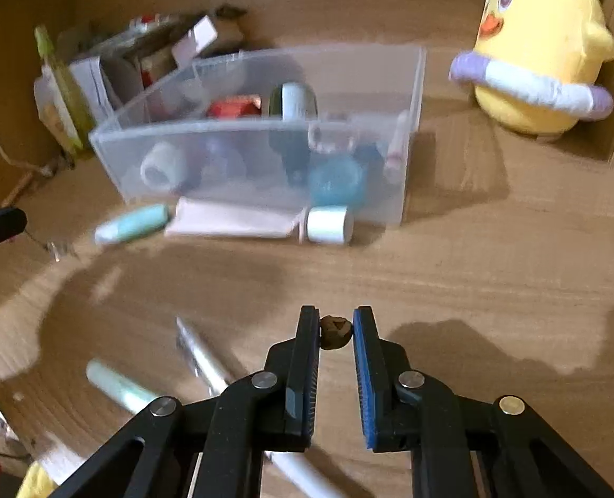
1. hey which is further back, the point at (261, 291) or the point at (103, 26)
the point at (103, 26)
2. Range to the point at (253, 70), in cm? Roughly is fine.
approx. 30 centimeters
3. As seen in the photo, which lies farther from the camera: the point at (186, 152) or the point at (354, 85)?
the point at (354, 85)
